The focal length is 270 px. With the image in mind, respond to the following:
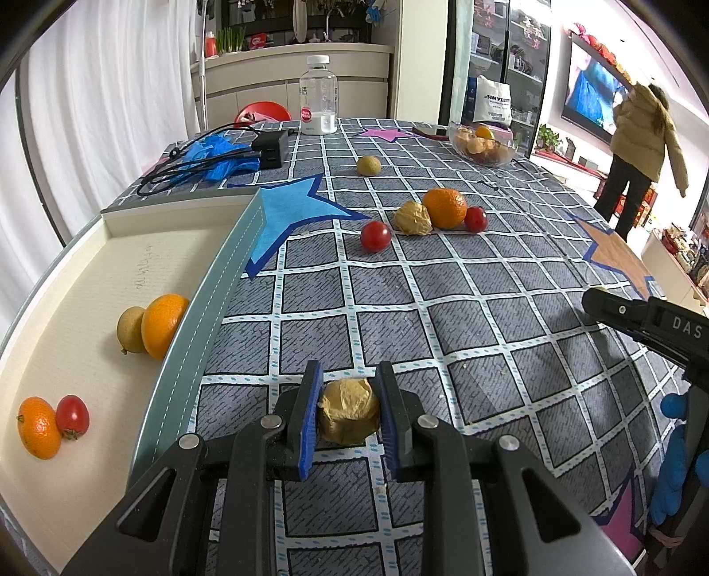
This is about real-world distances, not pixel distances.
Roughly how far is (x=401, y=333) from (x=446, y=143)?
45.3 cm

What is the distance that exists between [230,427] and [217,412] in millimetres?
11

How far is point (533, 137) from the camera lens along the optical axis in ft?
5.13

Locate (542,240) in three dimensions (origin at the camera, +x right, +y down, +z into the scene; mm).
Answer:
(194, -62, 217)

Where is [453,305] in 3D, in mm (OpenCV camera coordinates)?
(64, 1, 157)

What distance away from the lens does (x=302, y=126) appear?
0.43m

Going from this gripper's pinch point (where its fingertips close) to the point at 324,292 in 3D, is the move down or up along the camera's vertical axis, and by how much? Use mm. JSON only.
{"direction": "up", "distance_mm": 41}

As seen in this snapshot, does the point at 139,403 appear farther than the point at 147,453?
Yes

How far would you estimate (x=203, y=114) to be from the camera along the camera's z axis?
41.96 inches

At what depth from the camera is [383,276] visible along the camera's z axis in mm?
174

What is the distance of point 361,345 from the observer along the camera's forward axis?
13.9 centimetres

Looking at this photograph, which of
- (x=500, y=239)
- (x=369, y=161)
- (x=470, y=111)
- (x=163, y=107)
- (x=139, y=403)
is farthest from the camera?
(x=470, y=111)

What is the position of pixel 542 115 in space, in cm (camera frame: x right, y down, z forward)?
(163.8, -157.9, 143.1)

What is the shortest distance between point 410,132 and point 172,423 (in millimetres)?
566

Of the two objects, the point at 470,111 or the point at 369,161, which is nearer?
the point at 369,161

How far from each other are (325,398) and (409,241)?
144mm

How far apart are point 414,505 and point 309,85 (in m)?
0.54

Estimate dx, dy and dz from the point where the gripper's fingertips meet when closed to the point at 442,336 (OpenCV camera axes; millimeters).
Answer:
(52, -16, 12)

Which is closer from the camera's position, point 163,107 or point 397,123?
point 397,123

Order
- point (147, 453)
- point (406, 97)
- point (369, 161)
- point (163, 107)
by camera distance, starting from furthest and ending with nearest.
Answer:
point (406, 97)
point (163, 107)
point (369, 161)
point (147, 453)

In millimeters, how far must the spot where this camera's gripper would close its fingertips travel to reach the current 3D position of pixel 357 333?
23

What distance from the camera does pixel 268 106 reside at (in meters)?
1.02

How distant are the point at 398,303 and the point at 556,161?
2798 mm

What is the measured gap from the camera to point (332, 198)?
0.24m

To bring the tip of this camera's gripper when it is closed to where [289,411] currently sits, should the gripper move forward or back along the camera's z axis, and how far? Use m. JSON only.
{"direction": "back", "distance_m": 0.047}

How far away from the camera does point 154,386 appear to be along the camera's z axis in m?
0.08

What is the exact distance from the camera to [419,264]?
18.3cm
